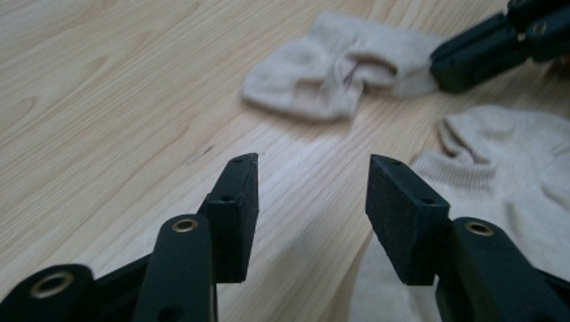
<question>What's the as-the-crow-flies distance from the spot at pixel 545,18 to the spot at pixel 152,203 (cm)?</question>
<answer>20.6 centimeters</answer>
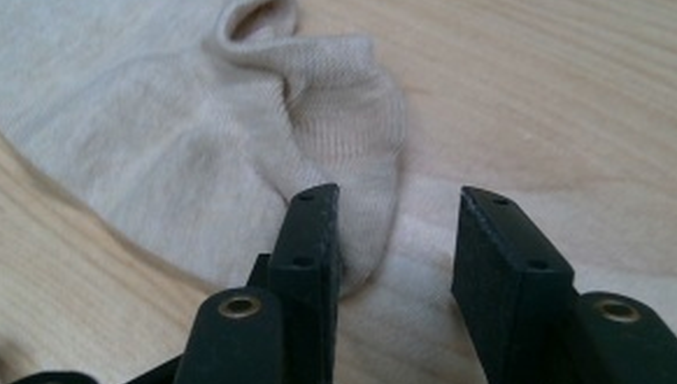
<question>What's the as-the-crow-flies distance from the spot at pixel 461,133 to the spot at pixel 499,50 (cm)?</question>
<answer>3.1 centimeters</answer>
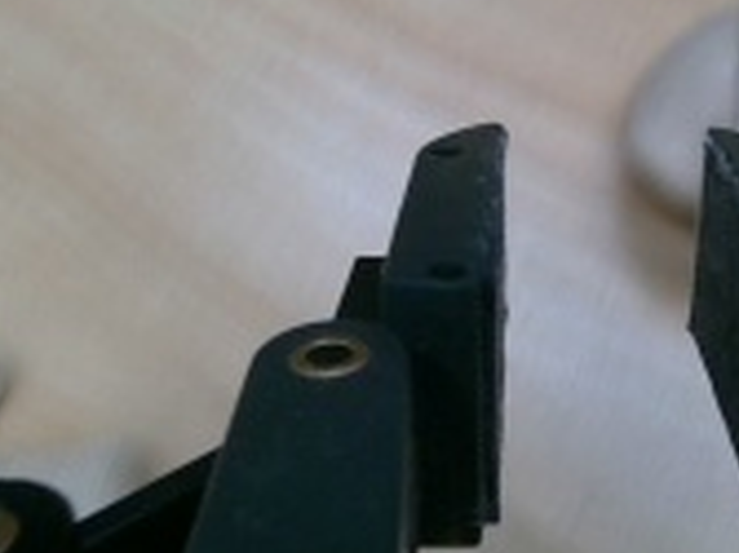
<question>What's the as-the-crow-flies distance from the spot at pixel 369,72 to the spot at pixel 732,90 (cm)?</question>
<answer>6.8 centimeters</answer>
